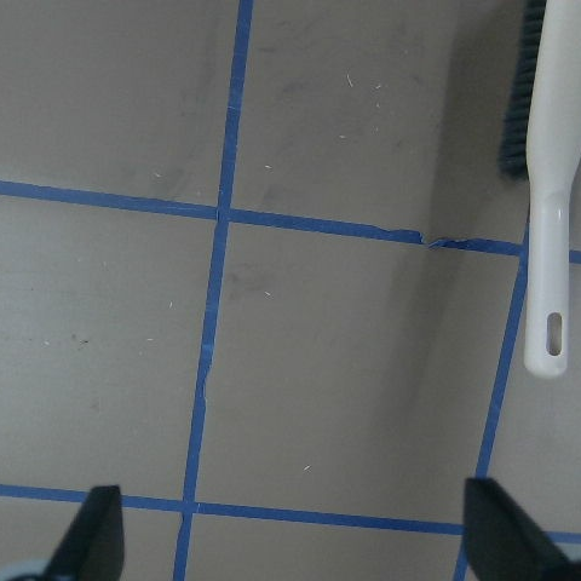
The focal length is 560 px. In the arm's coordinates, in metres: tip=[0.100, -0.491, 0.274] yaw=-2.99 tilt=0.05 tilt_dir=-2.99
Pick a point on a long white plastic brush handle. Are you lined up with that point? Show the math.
Long white plastic brush handle: pixel (574, 23)
Spot straight below the gripper: (246, 330)
Offset right in the picture ≈ 0.209 m
Offset up in the picture ≈ 0.201 m
Picture right, in the arm's axes = (cos(yaw), sin(yaw)) = (cos(-2.99), sin(-2.99)) = (-0.989, -0.151)
Picture up, in the arm's axes = (-sin(yaw), cos(yaw)) = (0.151, -0.989)
Move = offset right × picture right + offset up × picture up = 0.209 × (-0.989, -0.151) + 0.201 × (0.151, -0.989) = (-0.176, -0.230) m
Goal = tip + move = (0.100, -0.491) + (-0.176, -0.230) = (-0.076, -0.721) m
Distance to move = √((-0.176)² + (-0.230)²) = 0.290 m
Lined up (within 0.02 m)? 0.290 ≥ 0.02, so no
